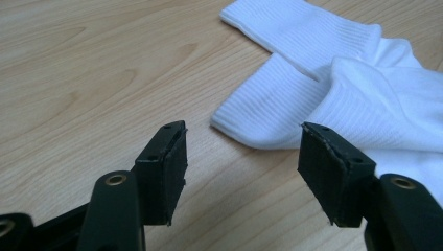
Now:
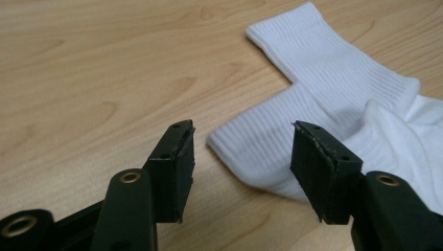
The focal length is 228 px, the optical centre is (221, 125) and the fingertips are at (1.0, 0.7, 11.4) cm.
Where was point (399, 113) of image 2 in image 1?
[367, 58]
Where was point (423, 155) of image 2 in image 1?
[390, 89]
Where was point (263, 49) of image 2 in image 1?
[239, 28]
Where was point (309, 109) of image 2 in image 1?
[289, 74]
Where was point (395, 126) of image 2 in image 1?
[361, 73]
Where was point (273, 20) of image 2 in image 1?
[242, 0]
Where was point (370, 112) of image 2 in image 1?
[335, 68]
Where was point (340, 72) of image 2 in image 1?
[310, 34]
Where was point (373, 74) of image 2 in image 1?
[340, 29]
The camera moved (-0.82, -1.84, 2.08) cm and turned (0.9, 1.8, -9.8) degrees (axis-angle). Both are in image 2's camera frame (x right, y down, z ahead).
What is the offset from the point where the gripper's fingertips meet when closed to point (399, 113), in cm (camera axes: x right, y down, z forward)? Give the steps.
Same point in image 1: (367, 58)
Lens distortion: small
Without the rotation = (367, 58) rotated by (-0.9, -1.8, 9.8) degrees = (365, 88)
Shift in x = 365 − 399 = -34 px
Pixels from centre = 365 − 221 = 144 px
Depth = (focal length × move right − pixels from centre × move ahead) / shift = (228 × (-0.82) − 144 × 2.08) / (-34) = (-186.96 − 299.52) / (-34) = -486.48 / (-34) = 14.3 cm
Right of the camera = (x − centre x) × depth / focal length = (399 − 221) × 14.3 / 228 = 11.2 cm
Down from the camera = (y − centre y) × depth / focal length = (113 − 125) × 14.3 / 228 = -0.8 cm
Offset = (right, down, depth) − fingertips = (11.2, -0.8, 14.3) − (1.0, 0.7, 11.4) = (10.2, -1.5, 2.9) cm
Between the fingers? no
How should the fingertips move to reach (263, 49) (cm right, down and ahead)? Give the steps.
Same point in image 1: (239, 28)
Lens distortion: small
Without the rotation = (239, 28) rotated by (-0.9, -1.8, 9.8) degrees = (248, 36)
Shift in x = 248 − 263 = -15 px
Pixels from centre = 248 − 221 = 27 px
Depth = (focal length × move right − pixels from centre × move ahead) / shift = (228 × (-0.82) − 27 × 2.08) / (-15) = (-186.96 − 56.16) / (-15) = -243.12 / (-15) = 16.2 cm
Right of the camera = (x − centre x) × depth / focal length = (263 − 221) × 16.2 / 228 = 3.0 cm
Down from the camera = (y − centre y) × depth / focal length = (49 − 125) × 16.2 / 228 = -5.4 cm
Offset = (right, down, depth) − fingertips = (3.0, -5.4, 16.2) − (1.0, 0.7, 11.4) = (2.0, -6.1, 4.8) cm
Between the fingers? no
